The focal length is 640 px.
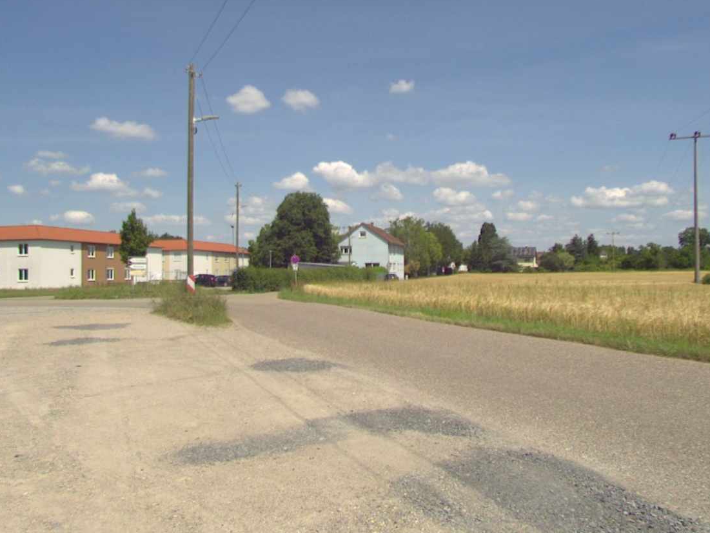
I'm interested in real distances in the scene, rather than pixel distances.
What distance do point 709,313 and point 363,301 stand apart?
16927 millimetres

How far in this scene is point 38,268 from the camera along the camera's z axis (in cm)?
6888

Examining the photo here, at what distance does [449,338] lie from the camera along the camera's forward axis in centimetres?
1269

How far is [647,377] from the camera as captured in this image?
8.19 m

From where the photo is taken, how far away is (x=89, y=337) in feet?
49.7

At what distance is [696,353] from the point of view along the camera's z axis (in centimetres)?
969

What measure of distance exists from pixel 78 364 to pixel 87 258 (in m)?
72.1

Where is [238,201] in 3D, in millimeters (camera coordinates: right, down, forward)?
(-10178, -5543, 55217)

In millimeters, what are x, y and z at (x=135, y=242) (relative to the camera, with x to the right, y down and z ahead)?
(-16847, -1806, 48489)

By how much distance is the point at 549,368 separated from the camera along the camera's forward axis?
8895 mm

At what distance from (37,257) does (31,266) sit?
3.75 ft

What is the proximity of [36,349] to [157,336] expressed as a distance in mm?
2912

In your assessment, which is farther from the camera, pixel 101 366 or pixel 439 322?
pixel 439 322

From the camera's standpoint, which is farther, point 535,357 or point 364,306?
point 364,306

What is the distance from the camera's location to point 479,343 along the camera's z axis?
12.1m

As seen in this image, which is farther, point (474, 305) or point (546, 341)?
point (474, 305)

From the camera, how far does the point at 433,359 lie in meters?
10.0

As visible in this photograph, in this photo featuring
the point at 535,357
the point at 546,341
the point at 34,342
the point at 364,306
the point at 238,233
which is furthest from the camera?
the point at 238,233

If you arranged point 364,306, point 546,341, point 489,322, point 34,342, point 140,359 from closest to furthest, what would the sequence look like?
point 140,359 < point 546,341 < point 34,342 < point 489,322 < point 364,306

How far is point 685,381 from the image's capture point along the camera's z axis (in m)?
7.79

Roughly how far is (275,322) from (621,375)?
10911 millimetres

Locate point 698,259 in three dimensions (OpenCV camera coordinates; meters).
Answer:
(28.45, -0.61, 55.39)

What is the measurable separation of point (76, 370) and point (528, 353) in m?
7.26
